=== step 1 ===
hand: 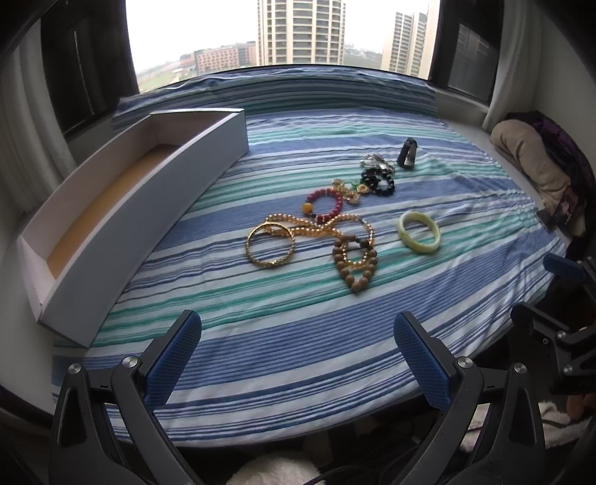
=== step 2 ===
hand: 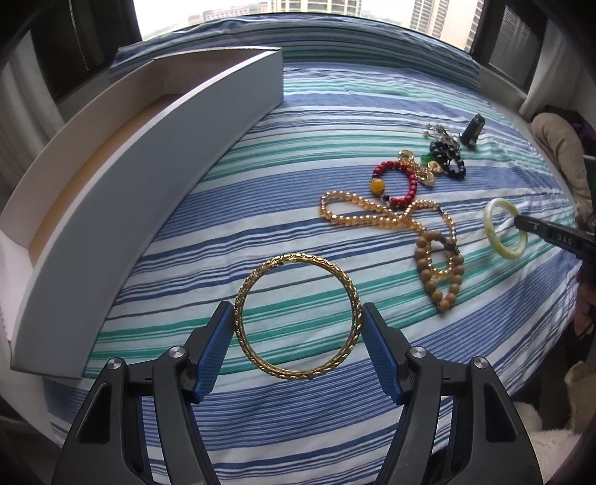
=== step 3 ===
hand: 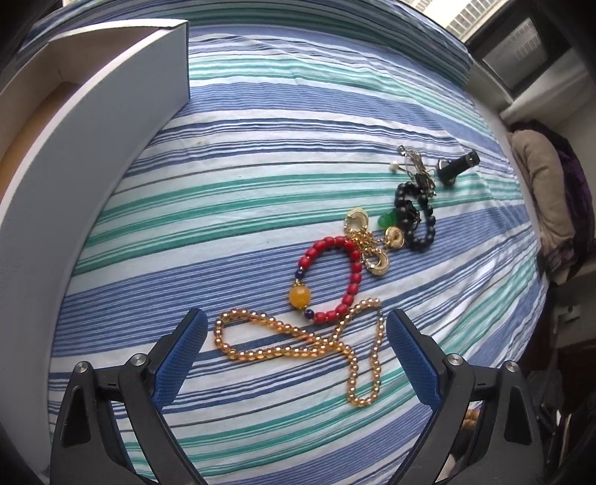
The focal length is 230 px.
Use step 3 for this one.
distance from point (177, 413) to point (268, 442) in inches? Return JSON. {"estimate_in": 3.1}
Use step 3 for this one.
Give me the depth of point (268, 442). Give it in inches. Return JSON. {"estimate_in": 5.6}
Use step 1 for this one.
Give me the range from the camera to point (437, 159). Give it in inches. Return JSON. {"estimate_in": 18.2}
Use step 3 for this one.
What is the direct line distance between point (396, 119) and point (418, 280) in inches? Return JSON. {"estimate_in": 9.2}
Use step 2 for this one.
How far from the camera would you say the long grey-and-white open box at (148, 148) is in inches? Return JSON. {"estimate_in": 6.2}
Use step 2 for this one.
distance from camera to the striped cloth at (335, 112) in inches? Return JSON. {"estimate_in": 12.6}
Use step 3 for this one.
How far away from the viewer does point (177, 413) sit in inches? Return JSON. {"estimate_in": 5.1}
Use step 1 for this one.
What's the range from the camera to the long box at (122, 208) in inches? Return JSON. {"estimate_in": 9.0}
